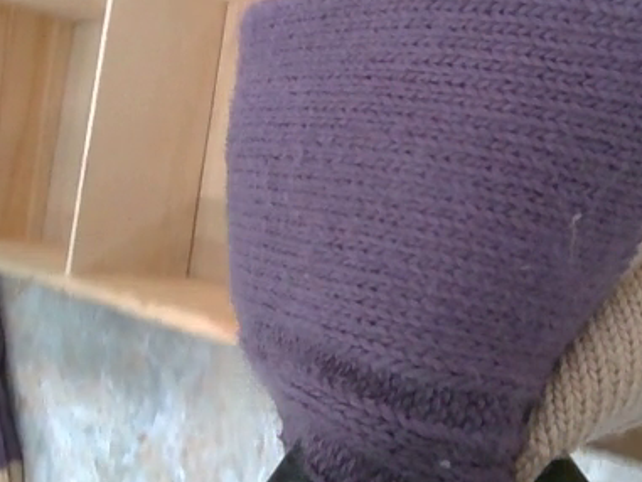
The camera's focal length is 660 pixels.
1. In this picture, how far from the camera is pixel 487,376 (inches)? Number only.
3
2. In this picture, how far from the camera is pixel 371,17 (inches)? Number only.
3
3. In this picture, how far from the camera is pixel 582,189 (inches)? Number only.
3
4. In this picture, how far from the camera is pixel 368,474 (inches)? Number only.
3
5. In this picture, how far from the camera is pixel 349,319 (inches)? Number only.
3
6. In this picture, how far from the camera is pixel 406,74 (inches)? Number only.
3
